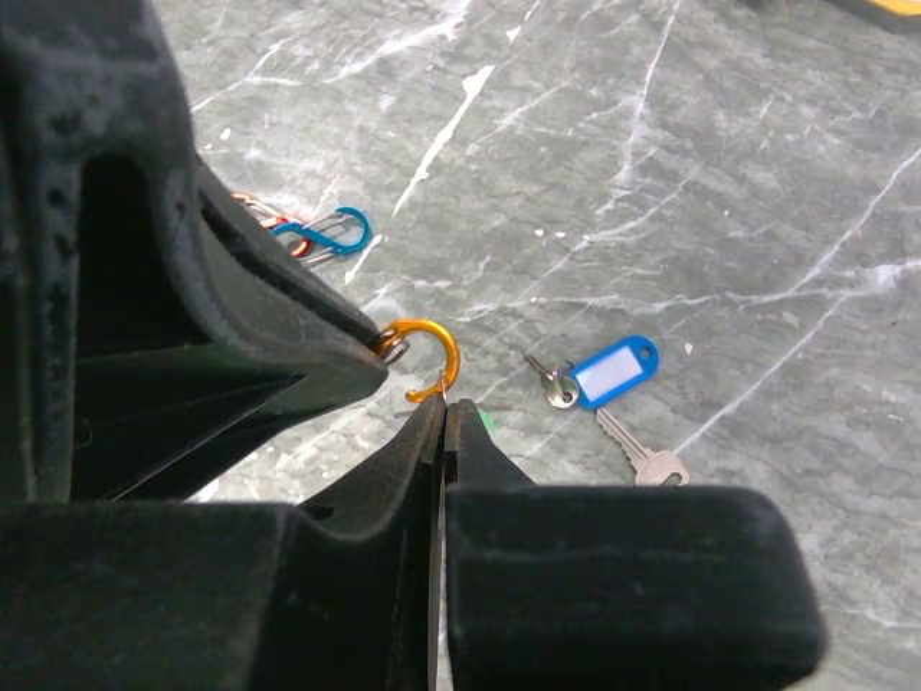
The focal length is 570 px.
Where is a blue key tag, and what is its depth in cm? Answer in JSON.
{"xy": [628, 363], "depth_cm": 27.2}
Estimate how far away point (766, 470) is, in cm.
26.5
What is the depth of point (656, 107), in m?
0.302
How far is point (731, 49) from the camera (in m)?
0.309
